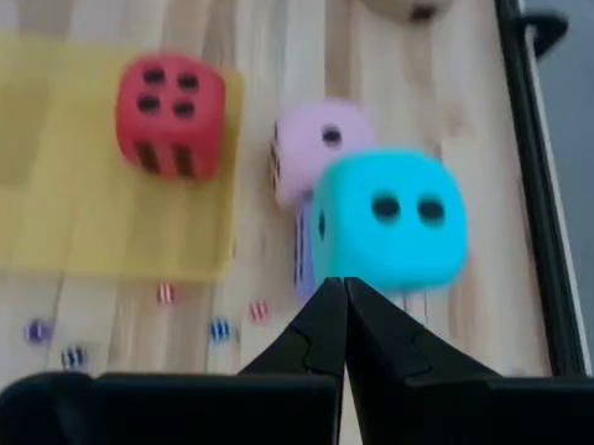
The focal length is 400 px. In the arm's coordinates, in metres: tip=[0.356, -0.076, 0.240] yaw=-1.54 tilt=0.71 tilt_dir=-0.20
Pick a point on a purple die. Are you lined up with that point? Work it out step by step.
Purple die: pixel (38, 326)
Spot straight below the gripper: (262, 337)
Offset right in the image ≈ -0.177 m
Offset up in the image ≈ 0.005 m
Image right, in the arm's axes = (cos(yaw), sin(yaw)) = (cos(-1.54), sin(-1.54)) = (0.031, -1.000)
Image up, in the arm's axes = (-sin(yaw), cos(yaw)) = (1.000, 0.031)
Move = offset right × image right + offset up × image up = -0.177 × (0.031, -1.000) + 0.005 × (1.000, 0.031) = (0.000, 0.177) m
New position = tip + move = (0.356, -0.076) + (0.000, 0.177) = (0.356, 0.101) m
Length of the move = √(0.000² + 0.177²) = 0.177 m
Lined up (within 0.02 m)? 0.177 ≥ 0.02, so no
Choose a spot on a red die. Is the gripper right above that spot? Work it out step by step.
Red die: pixel (171, 94)
Spot straight below the gripper: (262, 337)
Offset right in the image ≈ -0.083 m
Offset up in the image ≈ 0.174 m
Image right, in the arm's axes = (cos(yaw), sin(yaw)) = (cos(-1.54), sin(-1.54)) = (0.031, -1.000)
Image up, in the arm's axes = (-sin(yaw), cos(yaw)) = (1.000, 0.031)
Move = offset right × image right + offset up × image up = -0.083 × (0.031, -1.000) + 0.174 × (1.000, 0.031) = (0.171, 0.088) m
New position = tip + move = (0.356, -0.076) + (0.171, 0.088) = (0.527, 0.012) m
Length of the move = √(0.171² + 0.088²) = 0.192 m
Lined up (within 0.02 m)? 0.192 ≥ 0.02, so no
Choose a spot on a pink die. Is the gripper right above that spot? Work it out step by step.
Pink die: pixel (324, 131)
Spot straight below the gripper: (262, 337)
Offset right in the image ≈ 0.037 m
Offset up in the image ≈ 0.156 m
Image right, in the arm's axes = (cos(yaw), sin(yaw)) = (cos(-1.54), sin(-1.54)) = (0.031, -1.000)
Image up, in the arm's axes = (-sin(yaw), cos(yaw)) = (1.000, 0.031)
Move = offset right × image right + offset up × image up = 0.037 × (0.031, -1.000) + 0.156 × (1.000, 0.031) = (0.157, -0.032) m
New position = tip + move = (0.356, -0.076) + (0.157, -0.032) = (0.513, -0.108) m
Length of the move = √(0.157² + (-0.032)²) = 0.160 m
Lined up (within 0.02 m)? 0.160 ≥ 0.02, so no
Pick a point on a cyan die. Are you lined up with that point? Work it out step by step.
Cyan die: pixel (387, 228)
Spot straight below the gripper: (262, 337)
Offset right in the image ≈ 0.052 m
Offset up in the image ≈ 0.050 m
Image right, in the arm's axes = (cos(yaw), sin(yaw)) = (cos(-1.54), sin(-1.54)) = (0.031, -1.000)
Image up, in the arm's axes = (-sin(yaw), cos(yaw)) = (1.000, 0.031)
Move = offset right × image right + offset up × image up = 0.052 × (0.031, -1.000) + 0.050 × (1.000, 0.031) = (0.052, -0.050) m
New position = tip + move = (0.356, -0.076) + (0.052, -0.050) = (0.408, -0.126) m
Length of the move = √(0.052² + (-0.050)²) = 0.072 m
Lined up (within 0.02 m)? 0.072 ≥ 0.02, so no
